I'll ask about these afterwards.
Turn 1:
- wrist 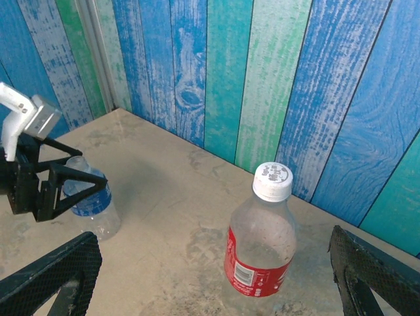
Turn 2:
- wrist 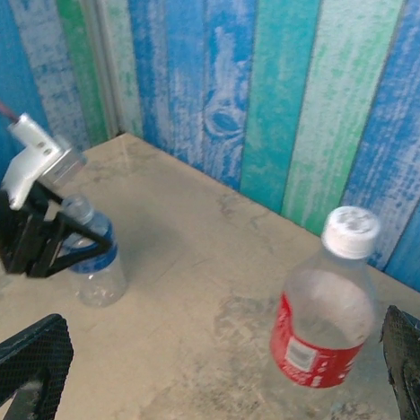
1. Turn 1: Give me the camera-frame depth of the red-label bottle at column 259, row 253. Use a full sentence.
The camera is separated from the red-label bottle at column 259, row 253 by 233 mm.
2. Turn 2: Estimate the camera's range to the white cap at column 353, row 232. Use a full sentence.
Looking through the camera, the white cap at column 353, row 232 is about 202 mm away.
